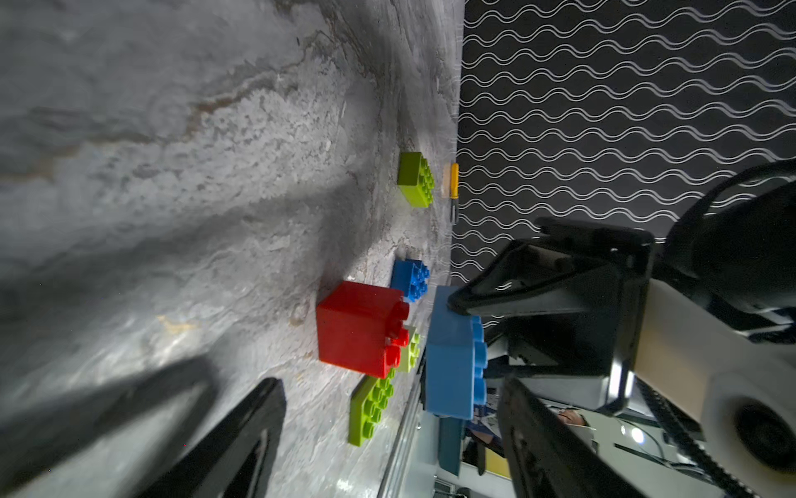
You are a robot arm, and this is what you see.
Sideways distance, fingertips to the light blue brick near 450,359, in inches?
1.0 inches right
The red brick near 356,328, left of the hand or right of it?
left
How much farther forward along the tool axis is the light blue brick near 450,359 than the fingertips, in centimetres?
2.8 centimetres
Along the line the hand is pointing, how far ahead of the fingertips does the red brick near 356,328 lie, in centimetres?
4.3 centimetres
